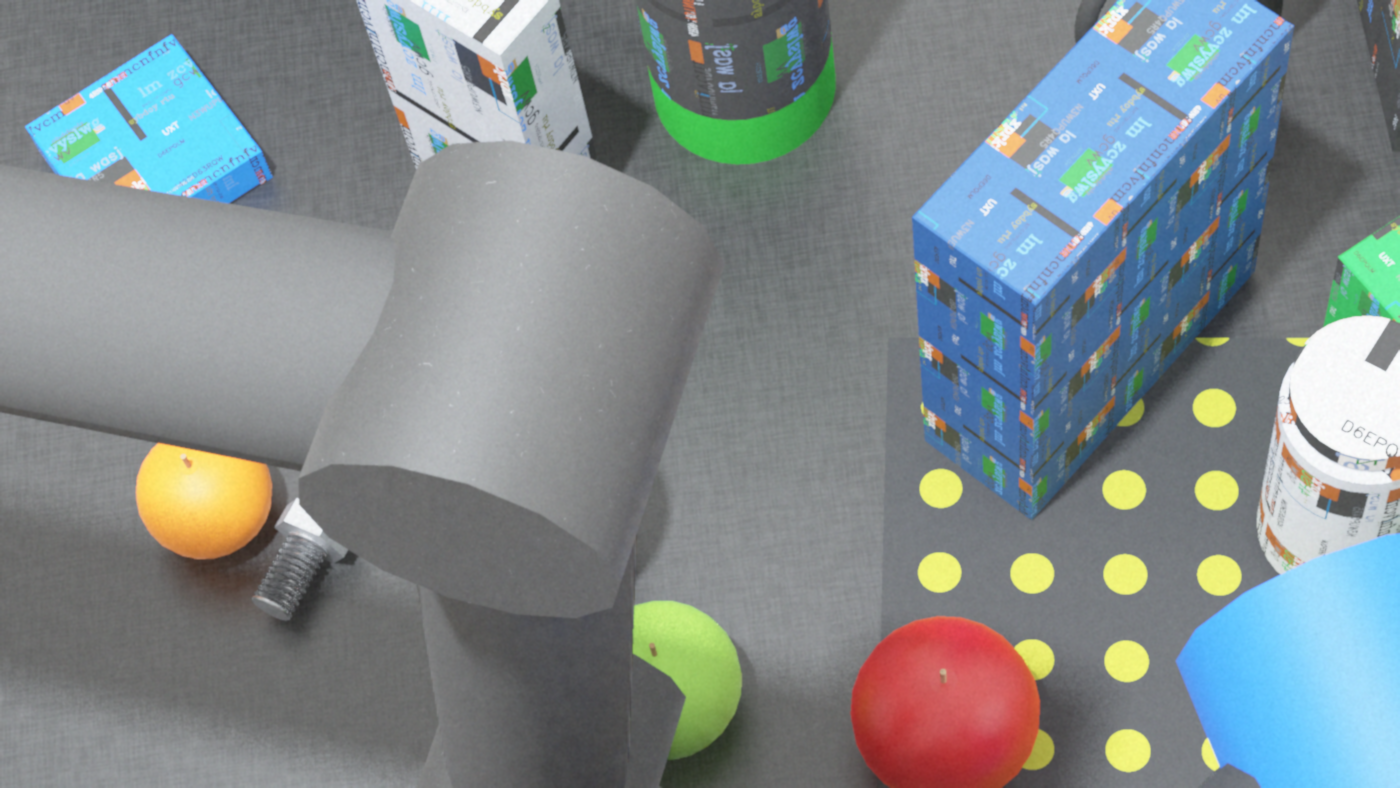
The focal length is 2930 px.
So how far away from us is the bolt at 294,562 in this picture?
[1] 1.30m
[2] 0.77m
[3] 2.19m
1
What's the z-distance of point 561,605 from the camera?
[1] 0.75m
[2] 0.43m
1
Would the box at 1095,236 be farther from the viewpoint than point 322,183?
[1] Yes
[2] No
2
